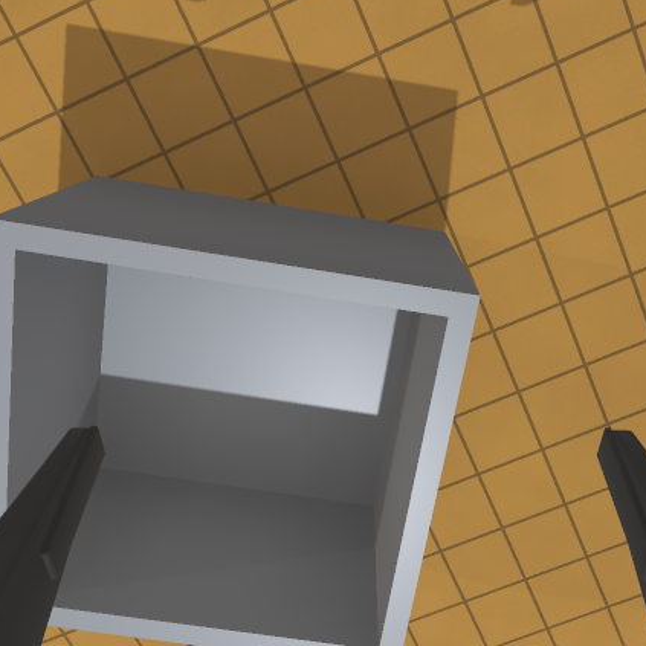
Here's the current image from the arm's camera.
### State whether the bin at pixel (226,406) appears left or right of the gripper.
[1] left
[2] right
[1] left

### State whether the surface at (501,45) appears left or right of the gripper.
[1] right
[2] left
[1] right

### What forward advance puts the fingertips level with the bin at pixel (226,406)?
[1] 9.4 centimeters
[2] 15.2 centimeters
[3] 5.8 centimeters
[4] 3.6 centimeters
[1] 9.4 centimeters

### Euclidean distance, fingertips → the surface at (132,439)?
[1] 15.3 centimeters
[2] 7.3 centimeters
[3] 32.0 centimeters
[1] 15.3 centimeters

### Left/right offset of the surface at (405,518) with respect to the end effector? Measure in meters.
0.013 meters right

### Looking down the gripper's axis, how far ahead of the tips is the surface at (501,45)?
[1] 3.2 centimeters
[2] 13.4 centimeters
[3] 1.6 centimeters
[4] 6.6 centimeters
[2] 13.4 centimeters

